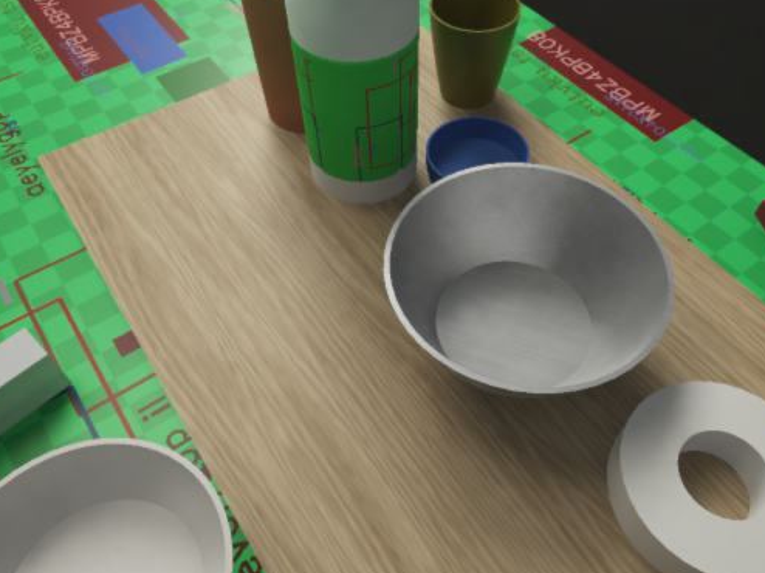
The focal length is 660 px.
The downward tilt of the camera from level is 54 deg.
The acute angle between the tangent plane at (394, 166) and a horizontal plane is 90 deg.
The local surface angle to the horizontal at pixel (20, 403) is 90 deg.
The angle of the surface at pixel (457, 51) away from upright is 7 deg.
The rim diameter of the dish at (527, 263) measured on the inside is 10.4 cm.
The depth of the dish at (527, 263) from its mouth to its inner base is 4.1 cm.
